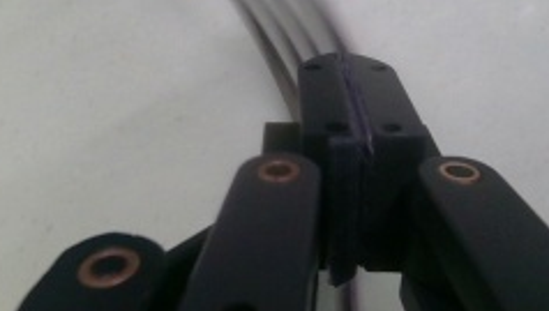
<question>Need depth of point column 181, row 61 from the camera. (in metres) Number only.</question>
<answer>0.124</answer>
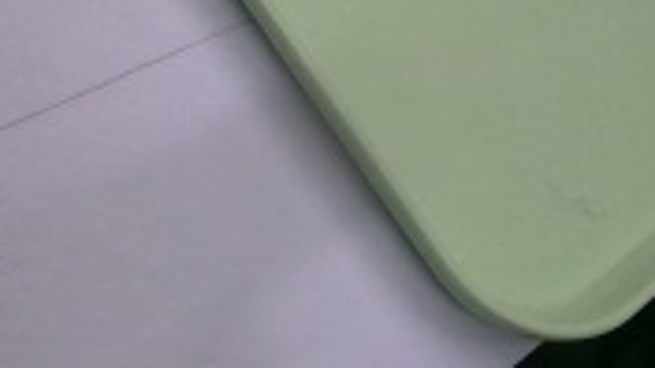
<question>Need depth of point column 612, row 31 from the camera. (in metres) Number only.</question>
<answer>0.237</answer>
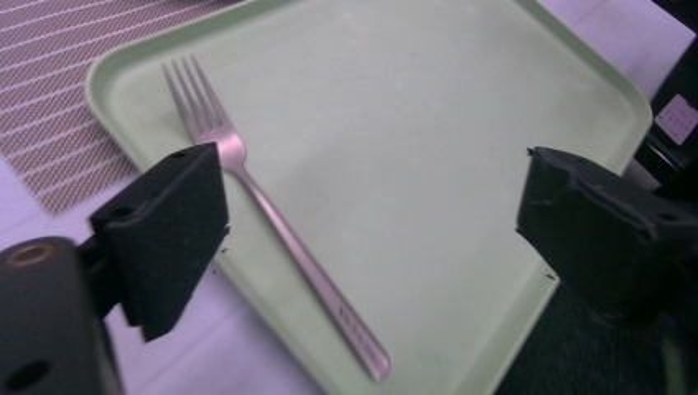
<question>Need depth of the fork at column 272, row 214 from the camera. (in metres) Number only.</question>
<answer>0.188</answer>
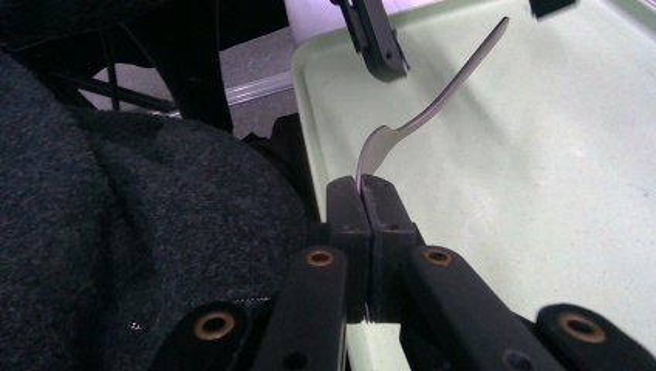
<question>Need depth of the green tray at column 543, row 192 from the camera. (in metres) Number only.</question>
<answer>0.193</answer>
